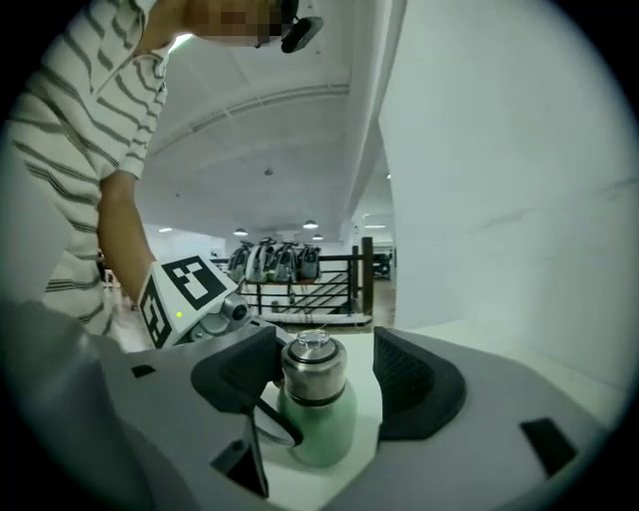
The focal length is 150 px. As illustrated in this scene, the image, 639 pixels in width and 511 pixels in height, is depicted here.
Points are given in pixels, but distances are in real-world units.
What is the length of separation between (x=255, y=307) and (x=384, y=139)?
2.418 m

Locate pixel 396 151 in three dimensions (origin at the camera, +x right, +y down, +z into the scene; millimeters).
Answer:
(504, -685, 814)

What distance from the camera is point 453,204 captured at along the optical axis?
0.409 meters

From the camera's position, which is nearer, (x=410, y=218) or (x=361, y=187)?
(x=410, y=218)

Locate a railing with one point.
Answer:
(311, 290)

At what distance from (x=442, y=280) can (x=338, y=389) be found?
0.617 meters

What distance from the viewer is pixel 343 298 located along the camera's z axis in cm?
233.3

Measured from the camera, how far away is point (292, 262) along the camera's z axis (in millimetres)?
1579

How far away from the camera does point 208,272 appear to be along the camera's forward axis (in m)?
0.130

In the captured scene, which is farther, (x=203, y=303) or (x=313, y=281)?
(x=313, y=281)

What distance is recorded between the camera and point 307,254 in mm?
1908

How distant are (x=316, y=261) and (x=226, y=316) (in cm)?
176.9

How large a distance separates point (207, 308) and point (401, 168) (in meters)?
1.071

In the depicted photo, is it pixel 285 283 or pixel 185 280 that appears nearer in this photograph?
pixel 185 280

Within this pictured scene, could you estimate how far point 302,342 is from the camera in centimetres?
10.5

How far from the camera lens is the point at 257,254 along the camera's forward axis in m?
1.552

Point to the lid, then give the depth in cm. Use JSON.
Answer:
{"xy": [312, 368], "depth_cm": 8.6}

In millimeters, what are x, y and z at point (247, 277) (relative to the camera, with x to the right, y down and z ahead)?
(-762, 241, 1465)

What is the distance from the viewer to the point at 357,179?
2156mm
